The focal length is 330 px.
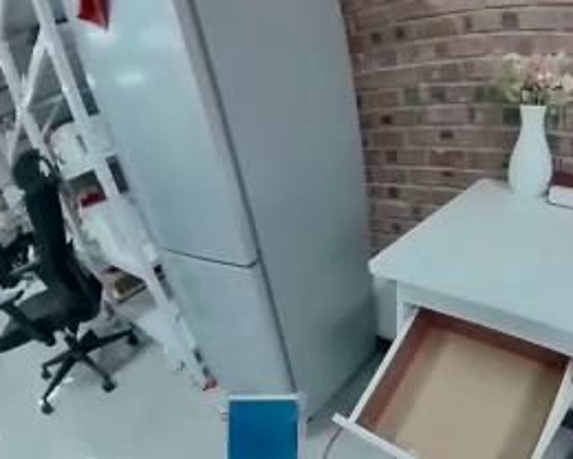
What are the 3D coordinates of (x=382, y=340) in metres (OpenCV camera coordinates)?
(0.465, 0.508, 1.499)

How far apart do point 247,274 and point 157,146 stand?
42.4 cm

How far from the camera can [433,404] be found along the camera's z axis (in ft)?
1.891

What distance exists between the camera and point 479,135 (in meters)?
0.976

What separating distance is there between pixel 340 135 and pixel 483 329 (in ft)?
2.321

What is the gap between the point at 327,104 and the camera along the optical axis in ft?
3.338

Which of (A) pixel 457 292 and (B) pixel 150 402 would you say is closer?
(A) pixel 457 292

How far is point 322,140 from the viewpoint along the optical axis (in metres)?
1.017

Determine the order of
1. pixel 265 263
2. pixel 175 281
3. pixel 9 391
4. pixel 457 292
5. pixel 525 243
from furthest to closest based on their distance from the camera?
pixel 9 391 → pixel 175 281 → pixel 265 263 → pixel 525 243 → pixel 457 292

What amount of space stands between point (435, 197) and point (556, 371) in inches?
28.48

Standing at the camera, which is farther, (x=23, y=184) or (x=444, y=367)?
(x=23, y=184)

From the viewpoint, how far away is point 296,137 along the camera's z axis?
0.928 metres

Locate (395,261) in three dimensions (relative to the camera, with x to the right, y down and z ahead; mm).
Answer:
(189, 50, 574)

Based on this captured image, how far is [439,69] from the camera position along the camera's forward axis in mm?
988

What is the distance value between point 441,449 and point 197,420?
1111 mm

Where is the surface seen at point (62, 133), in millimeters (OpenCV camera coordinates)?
(-929, -462, 1306)

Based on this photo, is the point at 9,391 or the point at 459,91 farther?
the point at 9,391

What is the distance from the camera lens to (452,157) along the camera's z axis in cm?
105.8

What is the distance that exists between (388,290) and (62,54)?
147.6cm

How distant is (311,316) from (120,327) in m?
1.562

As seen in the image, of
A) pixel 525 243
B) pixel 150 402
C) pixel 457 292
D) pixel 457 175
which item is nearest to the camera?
pixel 457 292

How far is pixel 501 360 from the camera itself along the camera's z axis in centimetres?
58.8

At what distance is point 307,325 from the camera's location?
1061 mm
